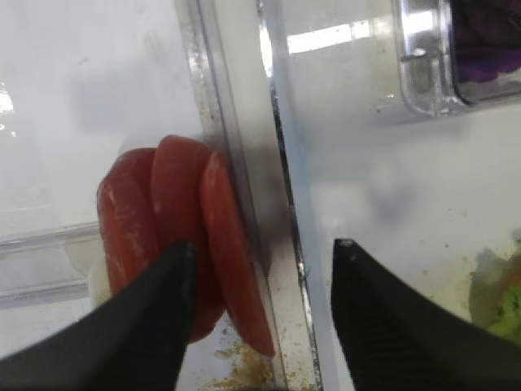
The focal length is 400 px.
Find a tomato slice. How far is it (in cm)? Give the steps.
Pixel: (229, 243)
Opposite edges: (208, 163), (254, 349)
Apparent span = √((254 - 208)² + (349 - 163)²) = 192 px
Physical span ≈ 7.0 cm
Depth = focal length × physical span / apparent span = 400 × 7.0 / 192 = 14.6 cm
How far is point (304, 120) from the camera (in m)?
0.182
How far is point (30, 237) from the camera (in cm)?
20.1
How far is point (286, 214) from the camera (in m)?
0.191
